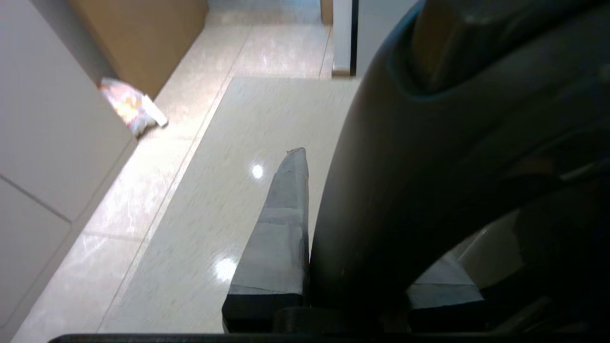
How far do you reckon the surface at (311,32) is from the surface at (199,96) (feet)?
3 feet
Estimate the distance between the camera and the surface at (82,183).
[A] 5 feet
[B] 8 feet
A
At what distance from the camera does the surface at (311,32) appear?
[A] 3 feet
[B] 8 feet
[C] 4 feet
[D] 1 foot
B
